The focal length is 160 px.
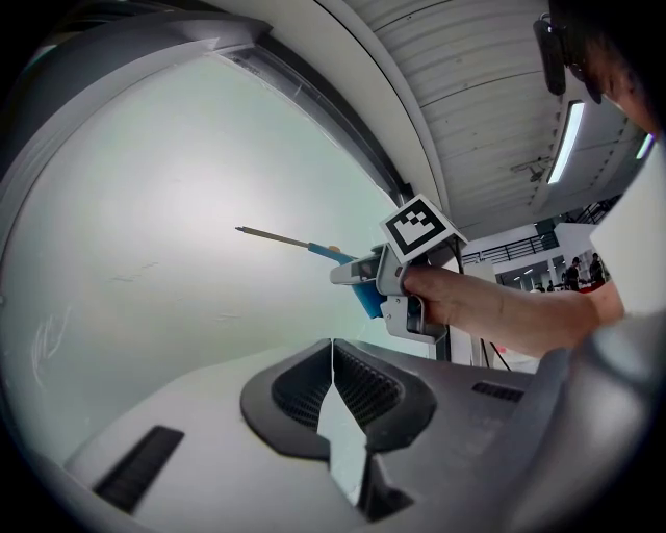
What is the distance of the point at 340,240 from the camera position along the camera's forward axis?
399 millimetres

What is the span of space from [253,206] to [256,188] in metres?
0.038

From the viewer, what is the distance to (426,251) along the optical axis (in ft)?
0.479

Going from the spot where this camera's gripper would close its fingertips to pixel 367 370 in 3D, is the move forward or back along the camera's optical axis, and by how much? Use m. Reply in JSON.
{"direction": "back", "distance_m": 0.039}

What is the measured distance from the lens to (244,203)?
22.1cm

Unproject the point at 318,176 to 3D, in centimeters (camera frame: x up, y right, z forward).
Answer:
(23.9, -3.0, 39.4)

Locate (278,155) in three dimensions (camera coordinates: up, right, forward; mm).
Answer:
(241, -114, 298)

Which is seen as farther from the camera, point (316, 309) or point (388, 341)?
point (388, 341)

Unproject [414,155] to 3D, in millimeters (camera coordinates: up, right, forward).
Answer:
(946, 733, 1107)

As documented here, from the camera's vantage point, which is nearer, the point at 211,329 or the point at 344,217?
the point at 211,329

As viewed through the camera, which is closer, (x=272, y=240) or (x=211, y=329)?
(x=211, y=329)

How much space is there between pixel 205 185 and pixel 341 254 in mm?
246

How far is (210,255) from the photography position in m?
0.172

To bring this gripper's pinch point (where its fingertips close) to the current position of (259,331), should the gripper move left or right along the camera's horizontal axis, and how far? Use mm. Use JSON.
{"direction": "left", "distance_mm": 106}

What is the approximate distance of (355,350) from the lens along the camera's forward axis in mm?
88

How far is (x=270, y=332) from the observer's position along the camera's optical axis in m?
0.209

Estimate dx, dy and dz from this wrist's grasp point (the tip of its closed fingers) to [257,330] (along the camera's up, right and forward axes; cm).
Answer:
(-3.8, -10.8, 8.6)

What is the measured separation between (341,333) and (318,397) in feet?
0.807

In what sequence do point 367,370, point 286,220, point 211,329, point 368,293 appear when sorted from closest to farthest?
point 367,370, point 211,329, point 368,293, point 286,220

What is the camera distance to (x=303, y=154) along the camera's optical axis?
0.367 m

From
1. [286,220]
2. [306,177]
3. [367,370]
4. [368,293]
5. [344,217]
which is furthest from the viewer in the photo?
[344,217]

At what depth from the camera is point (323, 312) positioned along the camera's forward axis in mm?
296

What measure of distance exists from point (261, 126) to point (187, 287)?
37.1cm

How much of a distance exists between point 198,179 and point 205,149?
0.216 feet

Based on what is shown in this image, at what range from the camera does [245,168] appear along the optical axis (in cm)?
23.2

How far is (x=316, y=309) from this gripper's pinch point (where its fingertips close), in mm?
181

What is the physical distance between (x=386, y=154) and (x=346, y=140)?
1.415 feet
